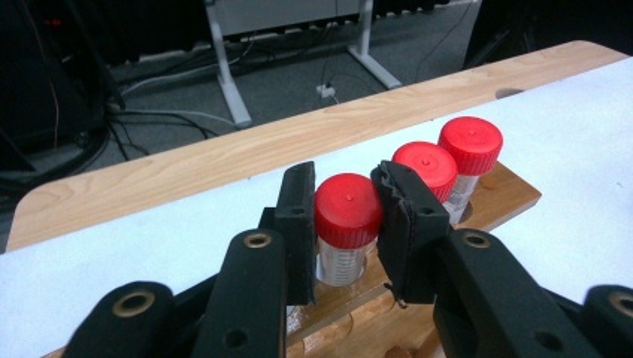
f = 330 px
Say the depth of the spot at pixel <365, 197>. Answer: 0.3 ft
How far is it from the spot at pixel <232, 130> over to the spot at pixel <294, 97>? Answer: 1.1 ft
How far does the camera sit from the spot at pixel <323, 30>? Answer: 6.8 ft
9.6 ft — is the spot at pixel <232, 130> closer than that to the camera? Answer: Yep
